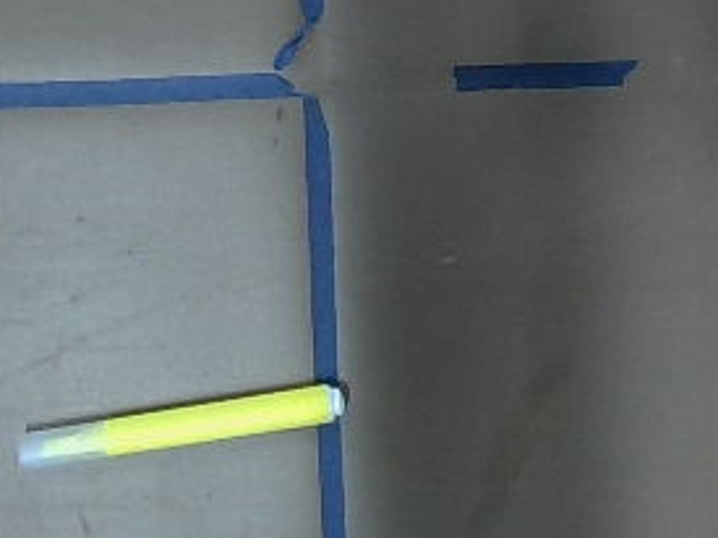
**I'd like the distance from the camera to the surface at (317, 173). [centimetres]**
49.0 centimetres

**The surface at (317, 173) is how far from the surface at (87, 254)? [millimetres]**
99 millimetres

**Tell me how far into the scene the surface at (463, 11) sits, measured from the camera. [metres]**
0.477 metres

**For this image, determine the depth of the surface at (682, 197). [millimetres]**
495 millimetres

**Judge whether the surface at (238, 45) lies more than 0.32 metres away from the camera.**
Yes

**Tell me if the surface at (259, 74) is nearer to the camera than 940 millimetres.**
Yes

